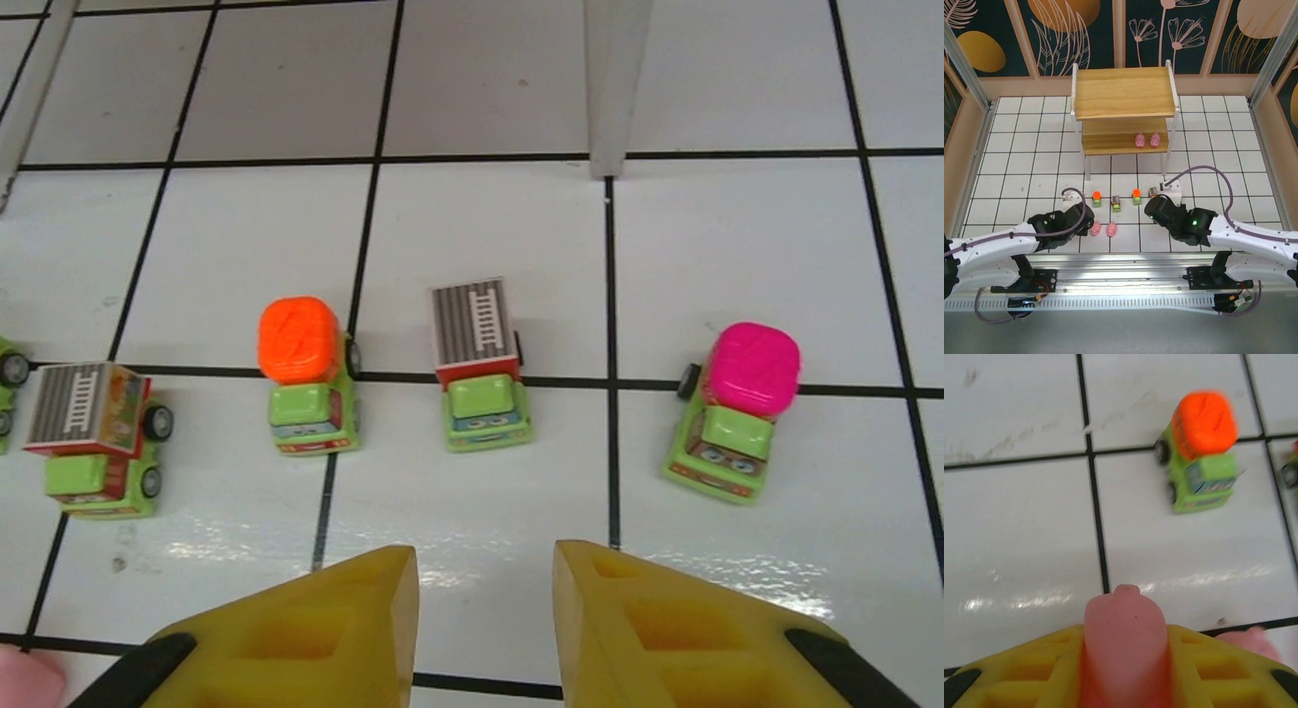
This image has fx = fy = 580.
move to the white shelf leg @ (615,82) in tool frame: Right: 45mm, then up: 69mm, then forward: 144mm.
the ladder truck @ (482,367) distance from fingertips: 94mm.
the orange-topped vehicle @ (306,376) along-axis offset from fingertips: 99mm.
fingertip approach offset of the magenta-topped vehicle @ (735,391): 82mm.
